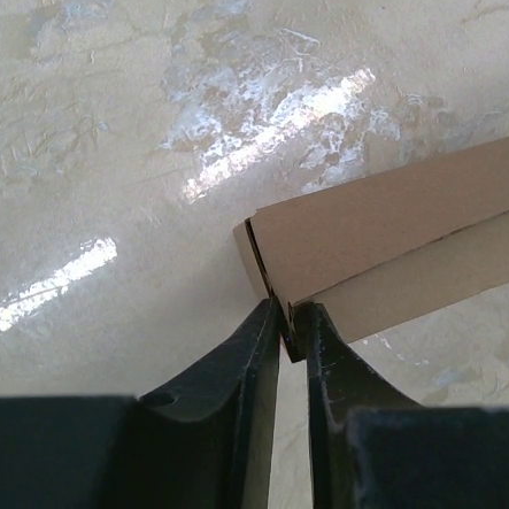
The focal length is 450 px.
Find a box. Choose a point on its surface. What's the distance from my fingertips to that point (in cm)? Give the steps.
Where the fingertips would meet: at (292, 311), depth ≈ 14.8 cm
Box: at (387, 247), depth ≈ 13.8 cm
Forward = object depth - fingertip depth = 13.8 - 14.8 = -1.0 cm
Right of the fingertips ≈ 3.0 cm
Down from the fingertips ≈ -2.1 cm
Straight-line distance = √(forward² + right² + down²) = √((-1.0)² + 3.0² + (-2.1)²) = 3.8 cm
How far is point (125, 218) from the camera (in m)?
0.224
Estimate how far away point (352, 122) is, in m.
0.249
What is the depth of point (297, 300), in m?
0.131
